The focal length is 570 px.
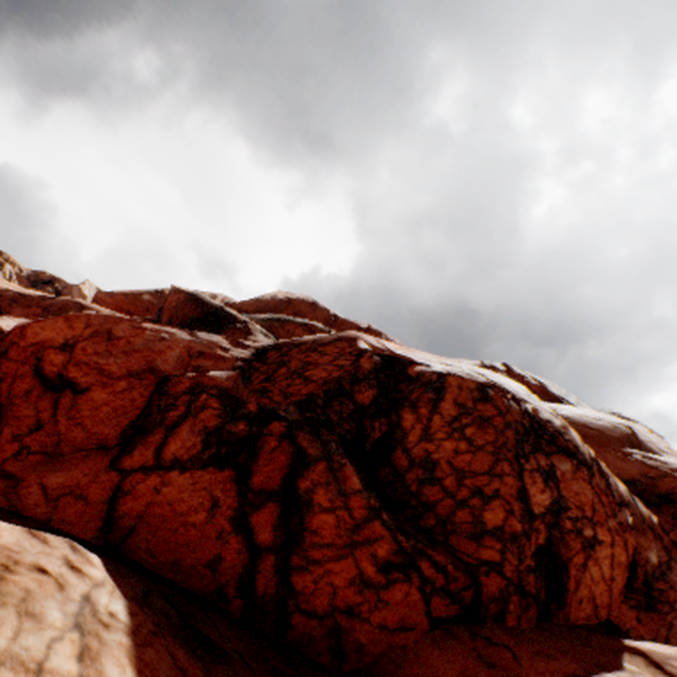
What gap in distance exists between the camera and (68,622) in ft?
18.6

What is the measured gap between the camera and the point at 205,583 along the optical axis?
11286 mm

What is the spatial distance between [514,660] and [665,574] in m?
10.0

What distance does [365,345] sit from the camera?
15551 millimetres

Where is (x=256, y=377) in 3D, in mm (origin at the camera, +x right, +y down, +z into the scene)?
(-2187, 1068, 14654)

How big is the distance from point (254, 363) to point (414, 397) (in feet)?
14.2

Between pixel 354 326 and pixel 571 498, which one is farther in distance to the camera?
pixel 354 326

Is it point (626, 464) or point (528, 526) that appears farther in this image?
point (626, 464)

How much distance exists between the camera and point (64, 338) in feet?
46.6

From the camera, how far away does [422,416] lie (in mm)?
14439

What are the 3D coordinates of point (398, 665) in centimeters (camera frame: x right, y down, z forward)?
(119, 656, 1091)

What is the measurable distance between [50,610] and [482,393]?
11468 millimetres

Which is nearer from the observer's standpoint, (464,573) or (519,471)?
(464,573)

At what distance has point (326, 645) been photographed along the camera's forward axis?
1099 centimetres

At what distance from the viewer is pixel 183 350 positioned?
1474 centimetres

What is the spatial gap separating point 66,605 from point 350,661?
278 inches

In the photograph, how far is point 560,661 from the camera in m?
11.0

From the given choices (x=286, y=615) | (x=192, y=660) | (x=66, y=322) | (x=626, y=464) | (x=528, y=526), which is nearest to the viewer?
(x=192, y=660)

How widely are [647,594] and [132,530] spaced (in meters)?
15.4

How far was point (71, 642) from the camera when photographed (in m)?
5.49

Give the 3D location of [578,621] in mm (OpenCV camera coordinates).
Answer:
(5800, 7009, 14213)

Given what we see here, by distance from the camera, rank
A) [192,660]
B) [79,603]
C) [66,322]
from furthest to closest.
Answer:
[66,322] > [192,660] > [79,603]

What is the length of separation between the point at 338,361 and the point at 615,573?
9.09 m
